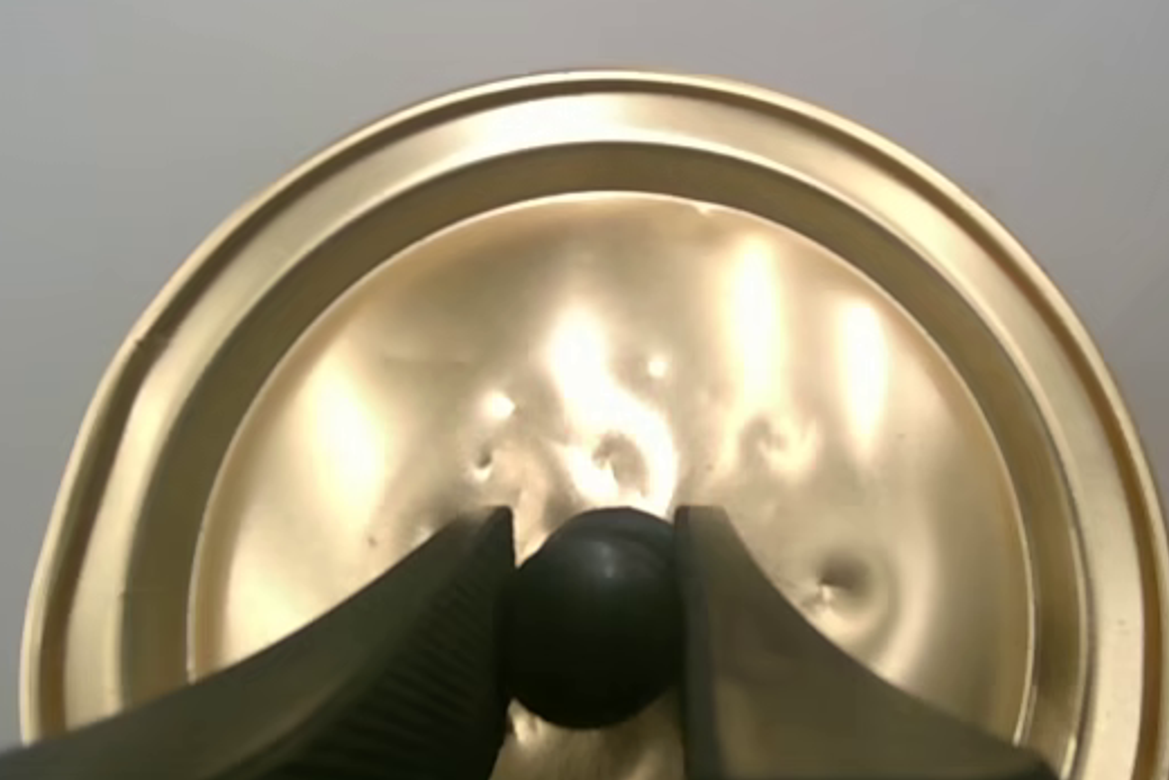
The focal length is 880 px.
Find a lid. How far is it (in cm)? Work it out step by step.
Pixel: (549, 297)
Edges: (107, 377), (1155, 497)
Size in the image = √((1155 − 107)² + (497 − 377)²) = 1055 px
Real size ≈ 16.3 cm
Distance from the camera = focal length × real size ÷ size in the image = 880 × 16.3 ÷ 1055 = 13.6 cm
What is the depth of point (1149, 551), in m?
0.128
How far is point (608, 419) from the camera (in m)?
0.142
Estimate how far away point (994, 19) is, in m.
0.371
